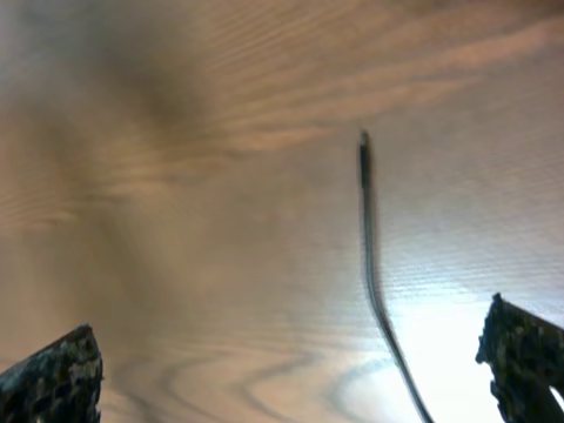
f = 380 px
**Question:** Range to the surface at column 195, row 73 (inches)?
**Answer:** Around 13.4 inches.

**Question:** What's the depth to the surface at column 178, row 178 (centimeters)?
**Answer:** Approximately 36.9 centimeters.

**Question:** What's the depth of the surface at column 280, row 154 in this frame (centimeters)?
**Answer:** It's roughly 31.0 centimeters from the lens.

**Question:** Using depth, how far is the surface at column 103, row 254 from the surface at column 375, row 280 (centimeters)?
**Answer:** The distance is about 32.1 centimeters.

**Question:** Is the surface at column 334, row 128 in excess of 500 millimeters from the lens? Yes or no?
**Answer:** No

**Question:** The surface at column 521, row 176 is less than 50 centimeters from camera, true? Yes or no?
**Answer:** Yes

